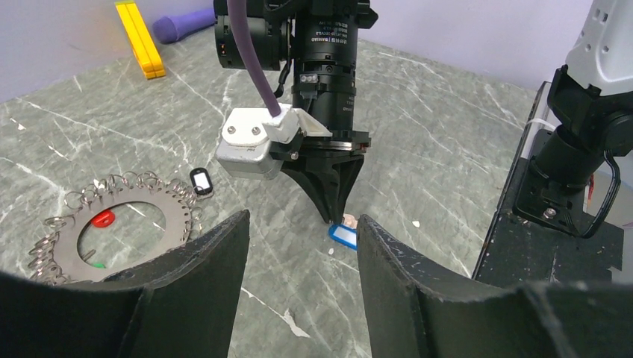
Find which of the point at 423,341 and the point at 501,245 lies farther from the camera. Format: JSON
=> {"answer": "point at 501,245"}
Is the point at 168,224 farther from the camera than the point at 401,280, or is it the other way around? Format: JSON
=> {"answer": "point at 168,224"}
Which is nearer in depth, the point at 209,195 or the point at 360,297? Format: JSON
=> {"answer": "point at 360,297"}
